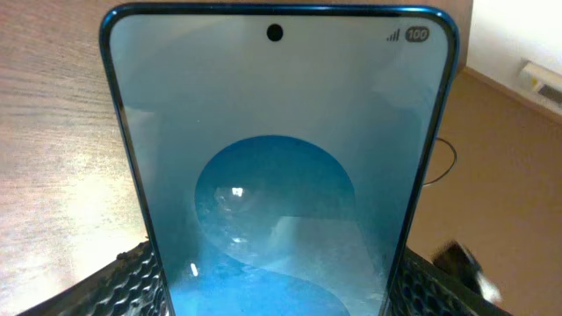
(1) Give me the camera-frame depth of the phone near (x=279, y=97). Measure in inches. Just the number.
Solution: 2.6
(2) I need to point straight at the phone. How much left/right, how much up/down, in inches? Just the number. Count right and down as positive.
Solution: (0.0, -2.2)
